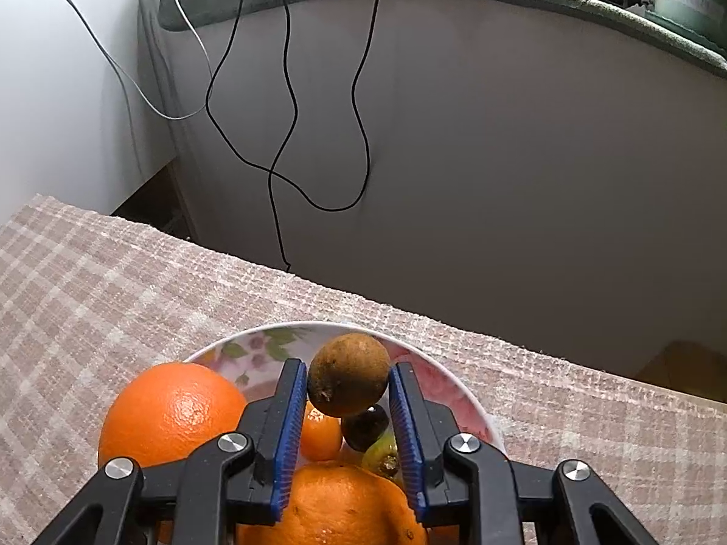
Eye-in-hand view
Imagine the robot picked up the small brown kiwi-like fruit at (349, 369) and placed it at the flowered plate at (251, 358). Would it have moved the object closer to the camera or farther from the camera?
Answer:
farther
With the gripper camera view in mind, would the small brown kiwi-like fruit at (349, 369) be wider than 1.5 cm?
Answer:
yes
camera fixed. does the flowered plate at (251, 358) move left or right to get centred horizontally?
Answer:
right
